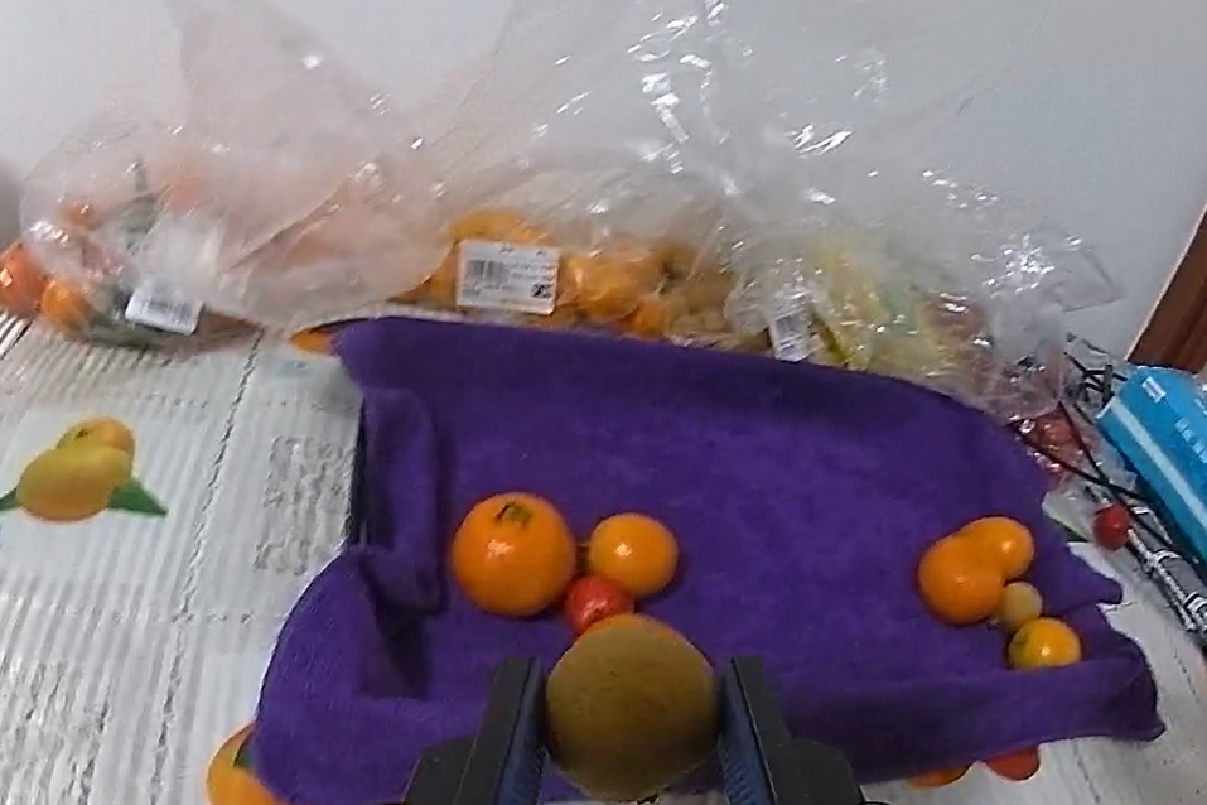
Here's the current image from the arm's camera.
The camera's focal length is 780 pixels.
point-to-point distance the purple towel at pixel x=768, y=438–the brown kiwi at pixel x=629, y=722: 31 centimetres
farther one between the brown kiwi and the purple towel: The purple towel
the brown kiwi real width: 3 centimetres
